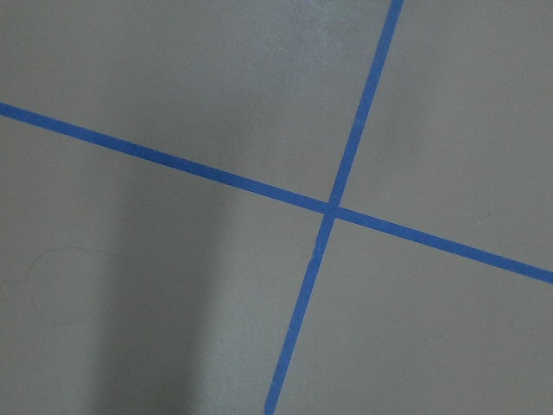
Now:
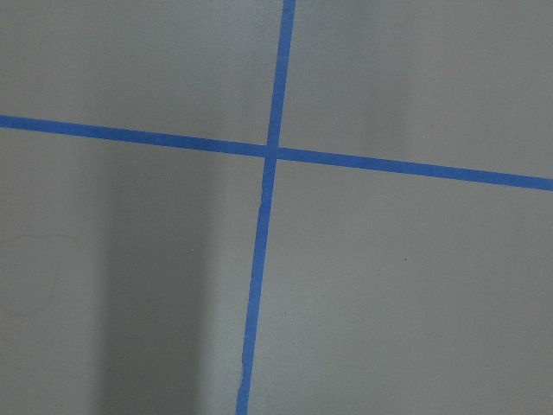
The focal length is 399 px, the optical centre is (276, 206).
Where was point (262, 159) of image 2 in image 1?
[320, 215]
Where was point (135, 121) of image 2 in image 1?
[205, 156]
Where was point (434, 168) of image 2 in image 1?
[484, 253]
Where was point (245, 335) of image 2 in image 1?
[272, 383]
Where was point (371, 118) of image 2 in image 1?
[433, 195]
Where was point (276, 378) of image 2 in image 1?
out of view
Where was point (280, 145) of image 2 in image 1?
[341, 205]
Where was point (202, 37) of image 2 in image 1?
[286, 87]
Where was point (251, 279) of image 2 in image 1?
[289, 329]
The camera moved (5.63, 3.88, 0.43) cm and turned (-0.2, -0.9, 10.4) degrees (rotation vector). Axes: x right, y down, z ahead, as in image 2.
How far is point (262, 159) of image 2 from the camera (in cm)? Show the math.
In image 1: (320, 215)
Lens distortion: small
Corrected for the turn = (320, 215) rotated by (0.2, 0.9, -10.4) degrees = (327, 205)
Disparity in x = 327 − 262 = 65 px
Pixels from centre = 327 − 276 = 51 px
Depth = (focal length × move right − pixels from centre × move ahead) / disparity = (399 × 5.63 − 51 × 0.43) / 65 = (2246.37 − 21.93) / 65 = 2224.44 / 65 = 34.2 cm
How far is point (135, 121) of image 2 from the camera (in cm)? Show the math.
In image 1: (205, 156)
Lens distortion: small
Corrected for the turn = (205, 156) rotated by (0.2, 0.9, -10.4) degrees = (203, 168)
Disparity in x = 203 − 135 = 68 px
Pixels from centre = 203 − 276 = -73 px
Depth = (focal length × move right − pixels from centre × move ahead) / disparity = (399 × 5.63 − (-73) × 0.43) / 68 = (2246.37 − (-31.39)) / 68 = 2277.76 / 68 = 33.5 cm
